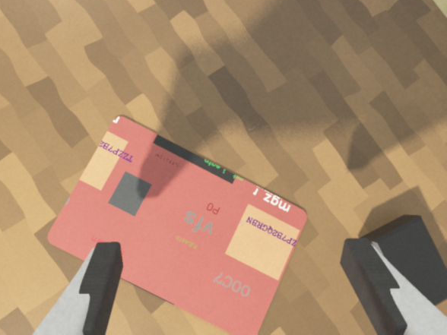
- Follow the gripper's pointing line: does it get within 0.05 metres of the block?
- no
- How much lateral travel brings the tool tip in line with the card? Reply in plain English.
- Measured left/right from the fingertips, the card sits 0.017 metres left.
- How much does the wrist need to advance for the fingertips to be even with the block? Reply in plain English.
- Along where the gripper points, the separation between its tips and the block is 0.016 metres.
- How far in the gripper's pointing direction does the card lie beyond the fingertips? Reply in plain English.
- Along the tool axis, the card sits beyond the tool tip by 0.024 metres.
